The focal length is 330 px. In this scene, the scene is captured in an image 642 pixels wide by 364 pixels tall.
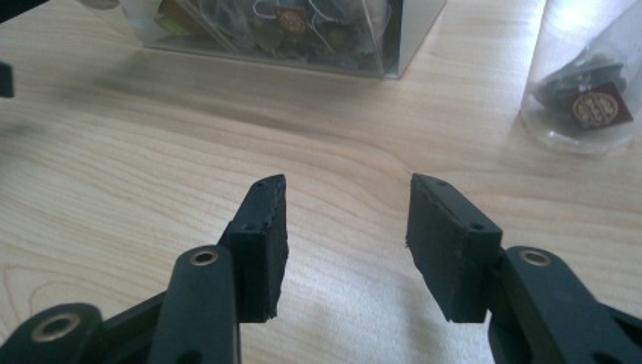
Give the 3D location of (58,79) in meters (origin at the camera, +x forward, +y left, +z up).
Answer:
(0.307, 0.247, 0.096)

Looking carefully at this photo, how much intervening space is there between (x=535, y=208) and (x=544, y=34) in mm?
74

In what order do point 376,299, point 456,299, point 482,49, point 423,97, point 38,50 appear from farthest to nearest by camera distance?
point 38,50 > point 482,49 > point 423,97 > point 376,299 > point 456,299

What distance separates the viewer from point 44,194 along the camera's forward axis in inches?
7.85

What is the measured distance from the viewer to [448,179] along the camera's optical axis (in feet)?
0.512

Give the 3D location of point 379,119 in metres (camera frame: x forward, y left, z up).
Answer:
(0.193, -0.034, 0.037)

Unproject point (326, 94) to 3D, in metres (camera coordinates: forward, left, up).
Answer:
(0.217, -0.004, 0.057)

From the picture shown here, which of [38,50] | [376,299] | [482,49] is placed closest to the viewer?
[376,299]

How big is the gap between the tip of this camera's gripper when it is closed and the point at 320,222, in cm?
4.3

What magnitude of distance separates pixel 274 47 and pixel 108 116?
137mm

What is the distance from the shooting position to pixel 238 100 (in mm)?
230

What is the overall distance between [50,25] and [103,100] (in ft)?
0.888

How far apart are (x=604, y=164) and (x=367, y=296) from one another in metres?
0.123

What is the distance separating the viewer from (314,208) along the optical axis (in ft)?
0.519

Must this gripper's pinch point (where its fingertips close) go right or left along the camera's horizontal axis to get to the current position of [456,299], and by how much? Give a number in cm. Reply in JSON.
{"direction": "right", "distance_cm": 2.2}

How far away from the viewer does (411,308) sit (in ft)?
0.398

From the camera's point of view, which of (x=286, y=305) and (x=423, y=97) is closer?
(x=286, y=305)

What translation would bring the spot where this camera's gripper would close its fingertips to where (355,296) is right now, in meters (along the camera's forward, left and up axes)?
(0.015, -0.005, -0.038)

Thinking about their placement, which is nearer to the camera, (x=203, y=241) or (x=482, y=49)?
(x=203, y=241)

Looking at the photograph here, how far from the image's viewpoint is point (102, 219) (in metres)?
0.178

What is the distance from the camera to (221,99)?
235 millimetres

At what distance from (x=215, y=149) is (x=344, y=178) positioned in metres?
0.084

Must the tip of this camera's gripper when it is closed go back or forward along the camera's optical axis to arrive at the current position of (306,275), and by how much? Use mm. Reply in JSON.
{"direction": "forward", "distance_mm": 24}

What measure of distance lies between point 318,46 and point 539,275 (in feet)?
0.602

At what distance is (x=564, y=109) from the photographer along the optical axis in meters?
0.148

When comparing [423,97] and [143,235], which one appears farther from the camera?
[423,97]

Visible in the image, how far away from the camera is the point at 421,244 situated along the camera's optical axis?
0.091 meters
